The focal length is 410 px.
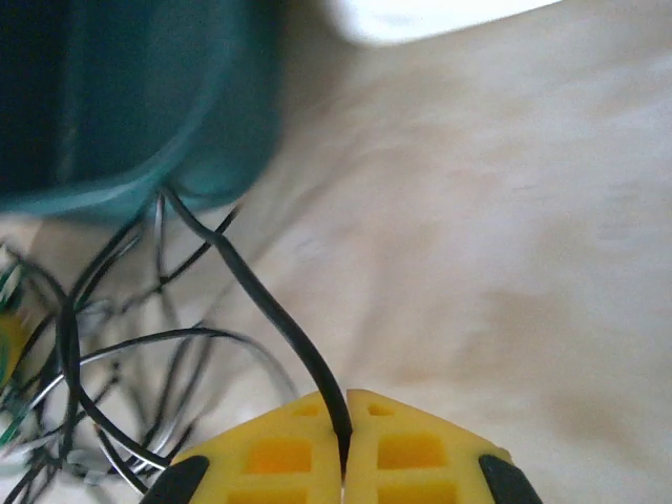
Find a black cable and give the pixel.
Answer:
(261, 303)

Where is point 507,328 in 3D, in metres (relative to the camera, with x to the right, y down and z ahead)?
(0.063, 0.026, 0.150)

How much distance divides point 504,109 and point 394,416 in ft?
0.452

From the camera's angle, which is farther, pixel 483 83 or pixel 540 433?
pixel 483 83

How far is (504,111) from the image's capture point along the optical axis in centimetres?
16.5

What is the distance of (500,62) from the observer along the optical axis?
0.169m

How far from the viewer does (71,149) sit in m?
0.236

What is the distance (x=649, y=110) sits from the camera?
0.147 m

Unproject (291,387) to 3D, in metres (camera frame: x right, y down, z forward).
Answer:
(-0.019, 0.056, 0.174)

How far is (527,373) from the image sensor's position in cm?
14.6

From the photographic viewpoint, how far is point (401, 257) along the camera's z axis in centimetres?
16.9

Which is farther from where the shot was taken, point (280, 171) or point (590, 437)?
point (280, 171)

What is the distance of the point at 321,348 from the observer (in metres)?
0.173

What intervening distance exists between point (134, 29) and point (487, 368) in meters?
0.265

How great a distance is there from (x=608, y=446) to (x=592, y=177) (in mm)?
93

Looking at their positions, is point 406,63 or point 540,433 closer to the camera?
point 540,433

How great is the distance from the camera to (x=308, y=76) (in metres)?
0.201

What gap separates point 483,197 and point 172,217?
0.497ft
